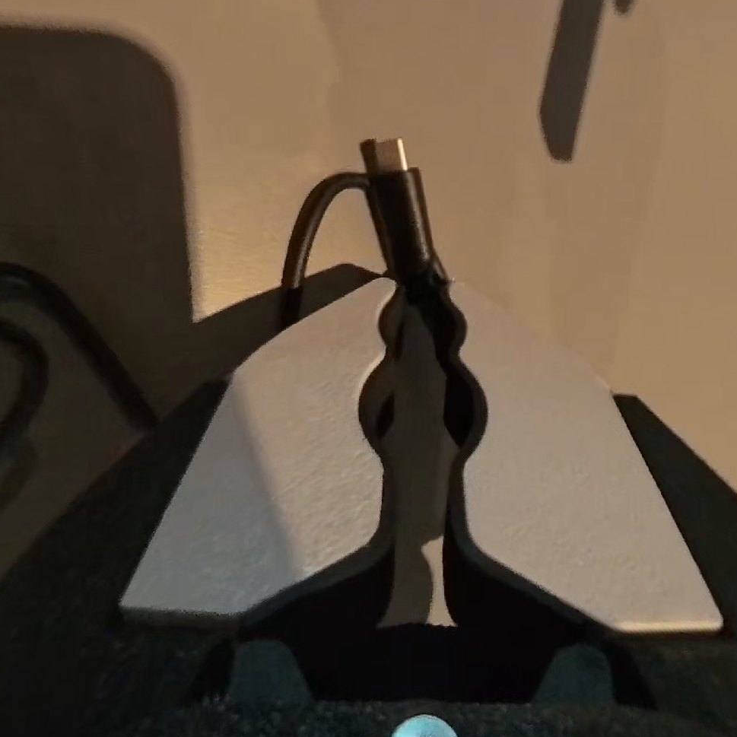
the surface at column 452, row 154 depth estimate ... 14.7cm
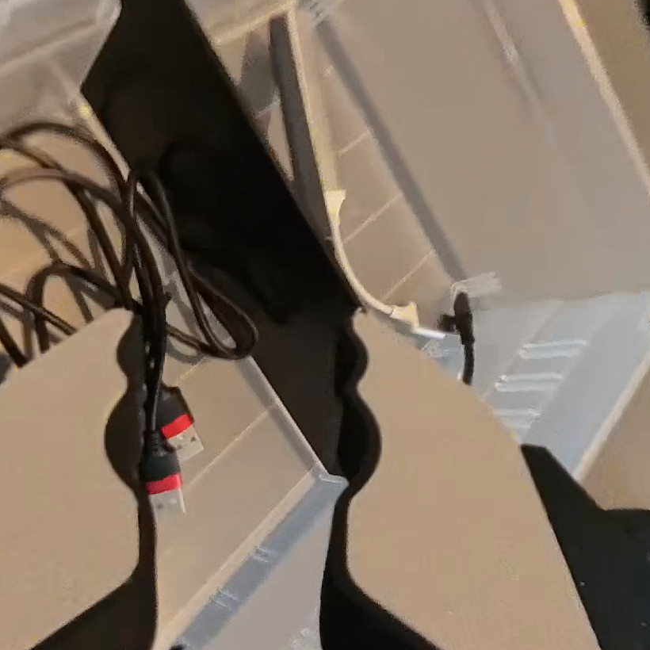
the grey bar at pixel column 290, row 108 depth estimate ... 26.1cm
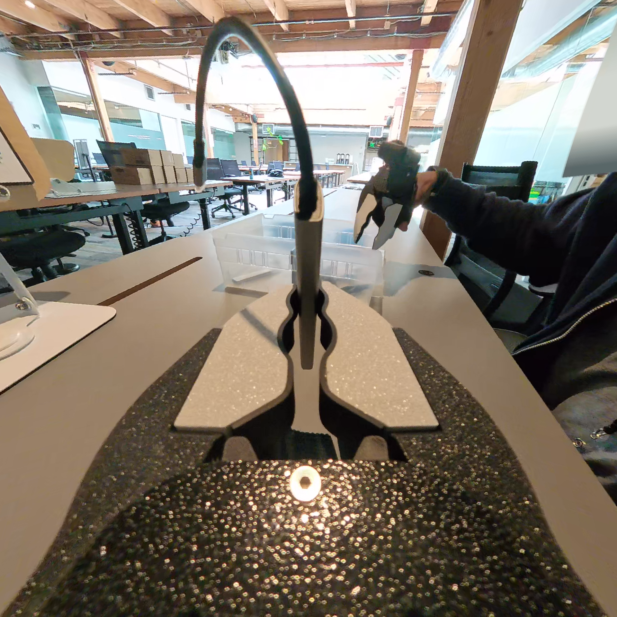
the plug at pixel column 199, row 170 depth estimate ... 11.9cm
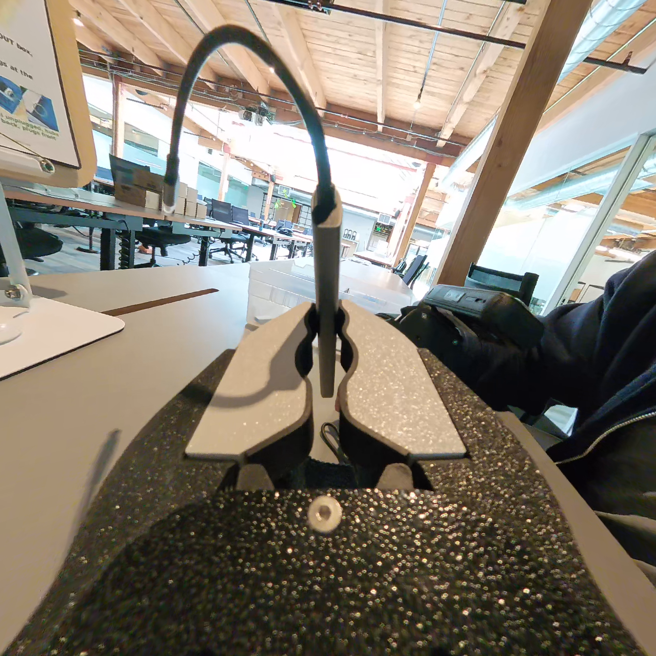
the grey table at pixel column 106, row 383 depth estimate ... 24.6cm
